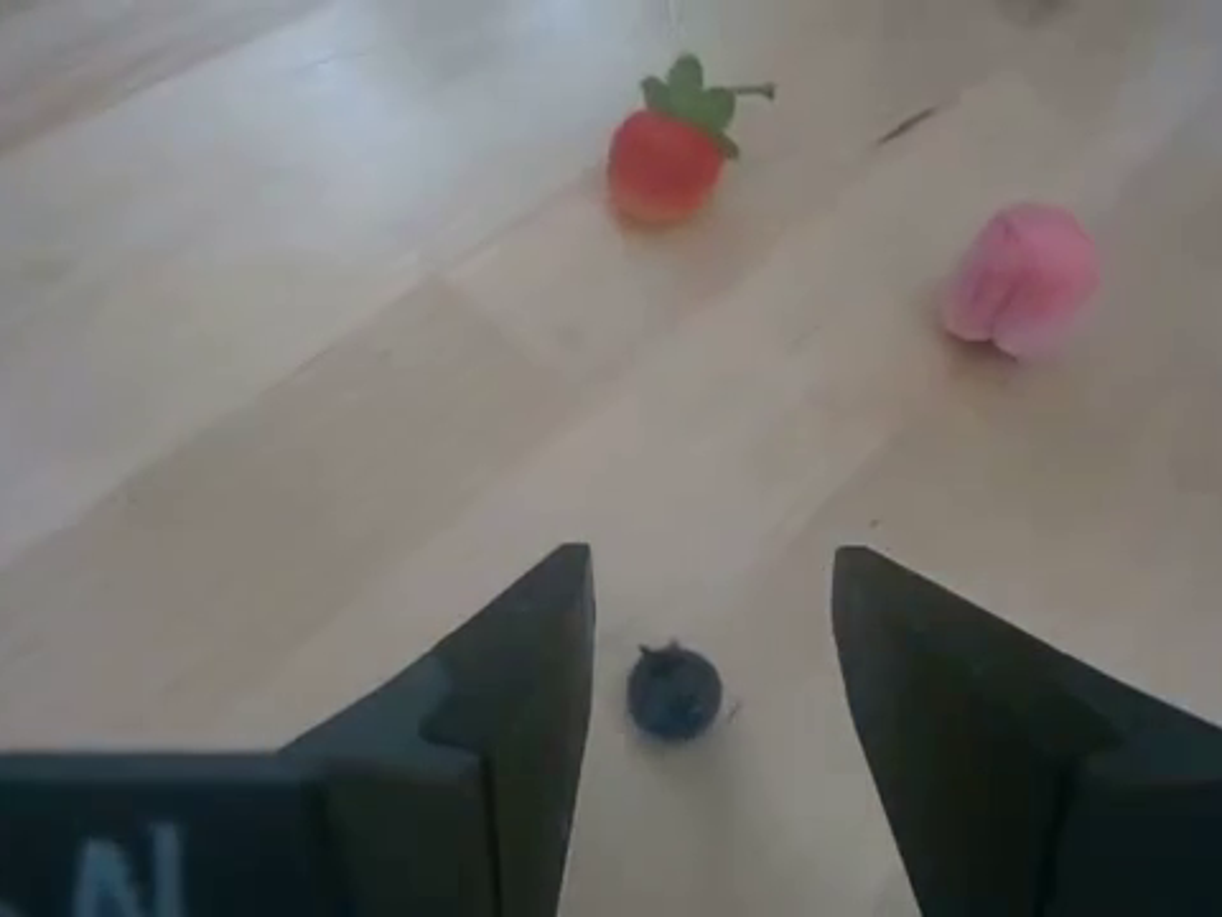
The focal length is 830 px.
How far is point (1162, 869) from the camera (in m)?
0.050
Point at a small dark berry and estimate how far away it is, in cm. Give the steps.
Location: (673, 689)
Endpoints: (675, 643), (675, 742)
Size in pixels = 742 - 643 = 99 px
Actual size ≈ 1.6 cm
Depth = focal length · actual size / size in pixels = 830 · 1.6 / 99 = 13.4 cm
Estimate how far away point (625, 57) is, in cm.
22.1
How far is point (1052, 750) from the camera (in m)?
0.061
